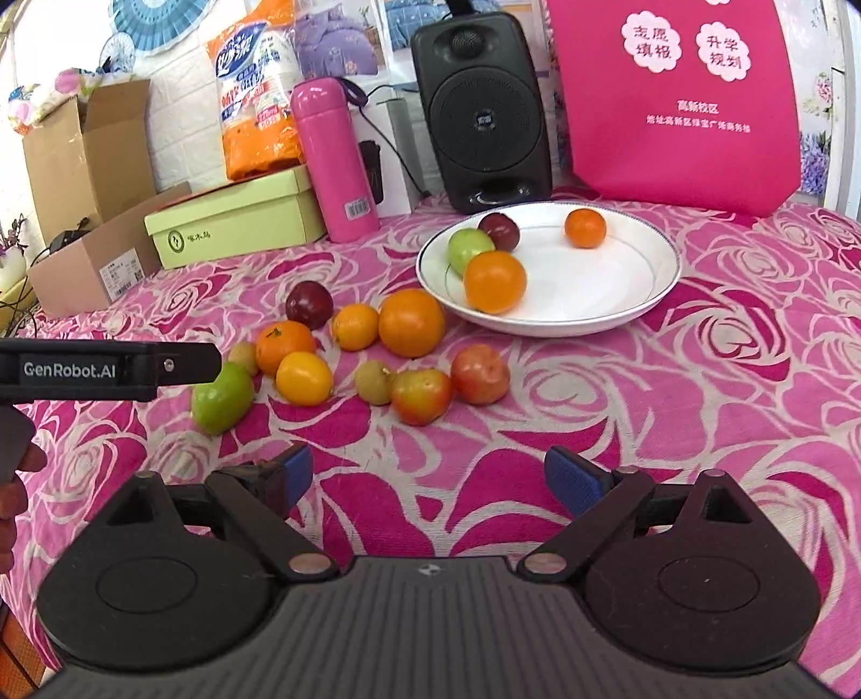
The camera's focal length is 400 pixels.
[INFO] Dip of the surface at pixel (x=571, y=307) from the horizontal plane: 1 degree
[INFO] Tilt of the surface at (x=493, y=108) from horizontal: 85 degrees
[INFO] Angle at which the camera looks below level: 38 degrees
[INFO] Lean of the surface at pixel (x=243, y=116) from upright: 17 degrees
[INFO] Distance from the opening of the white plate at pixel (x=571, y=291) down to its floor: 2.5 centimeters
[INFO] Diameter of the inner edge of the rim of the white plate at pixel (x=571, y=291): 19.3 centimeters
